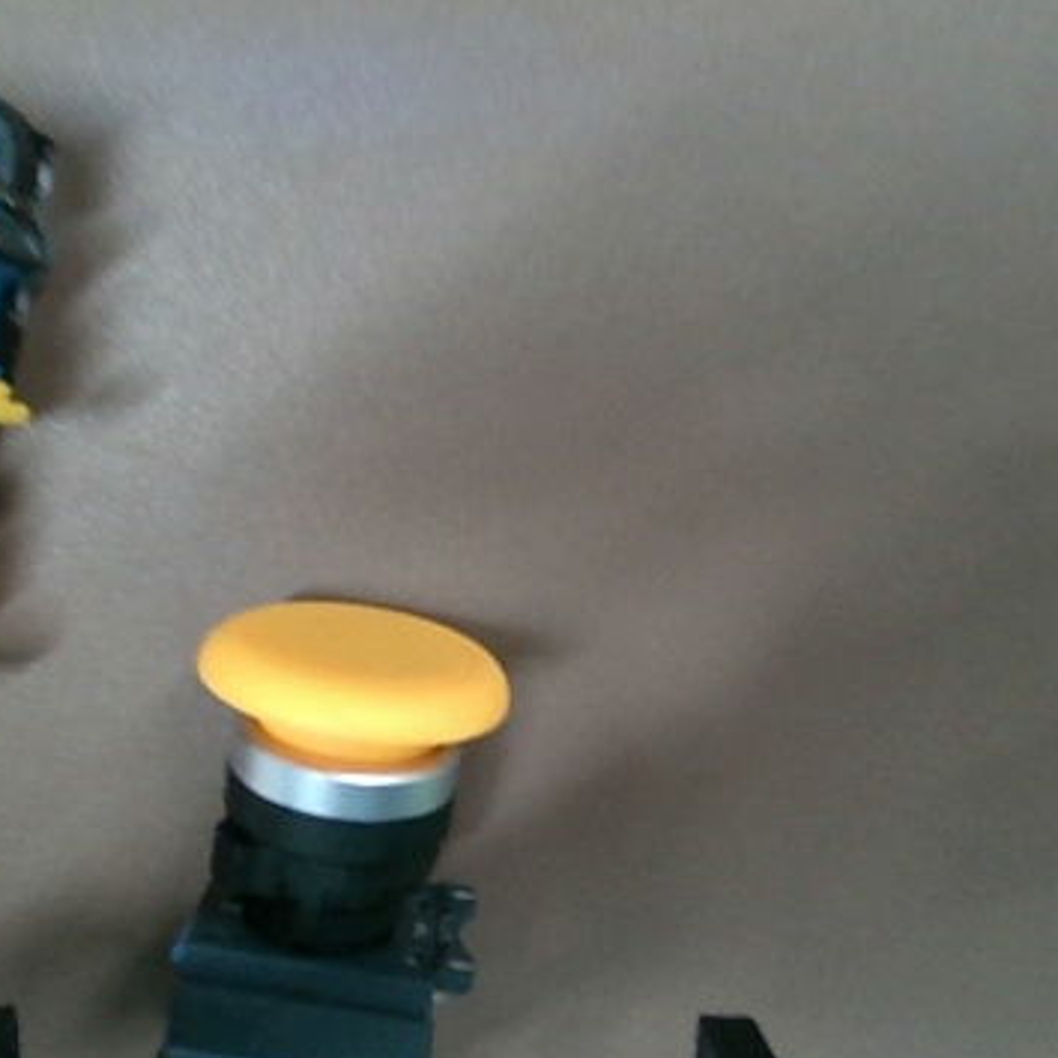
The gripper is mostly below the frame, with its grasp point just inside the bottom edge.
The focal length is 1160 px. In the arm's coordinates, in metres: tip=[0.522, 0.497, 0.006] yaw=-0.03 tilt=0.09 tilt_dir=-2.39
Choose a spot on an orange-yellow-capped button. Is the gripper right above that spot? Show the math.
Orange-yellow-capped button: pixel (324, 898)
Spot straight below the gripper: (367, 1038)
Offset right in the image ≈ -0.003 m
Offset up in the image ≈ 0.028 m
Image right, in the arm's axes = (cos(yaw), sin(yaw)) = (cos(-0.03), sin(-0.03)) = (1.000, -0.030)
Image up, in the arm's axes = (-sin(yaw), cos(yaw)) = (0.030, 1.000)
Move = offset right × image right + offset up × image up = -0.003 × (1.000, -0.030) + 0.028 × (0.030, 1.000) = (-0.002, 0.028) m
Target = tip + move = (0.522, 0.497) + (-0.002, 0.028) = (0.520, 0.525) m
Distance to move = √((-0.002)² + 0.028²) = 0.028 m
Lined up (within 0.02 m)? 0.028 ≥ 0.02, so no
